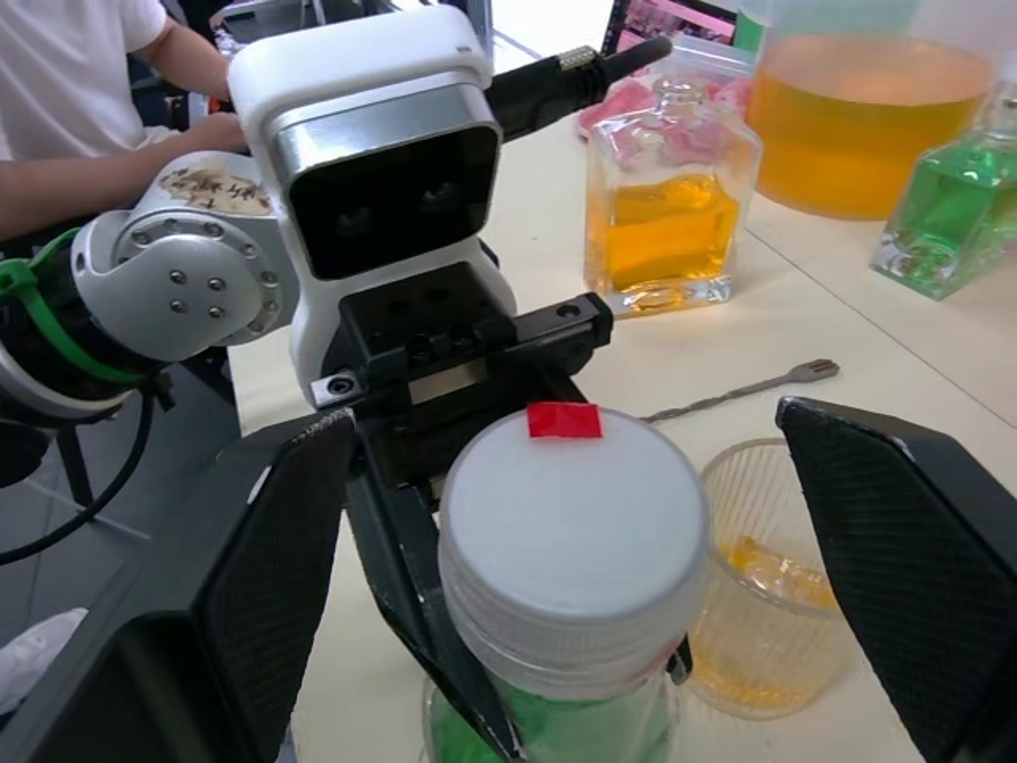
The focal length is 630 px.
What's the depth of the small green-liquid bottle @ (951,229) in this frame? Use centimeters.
41 cm

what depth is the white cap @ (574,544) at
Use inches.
3 in

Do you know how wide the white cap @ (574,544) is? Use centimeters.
4 cm

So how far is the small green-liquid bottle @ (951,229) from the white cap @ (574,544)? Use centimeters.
45 cm

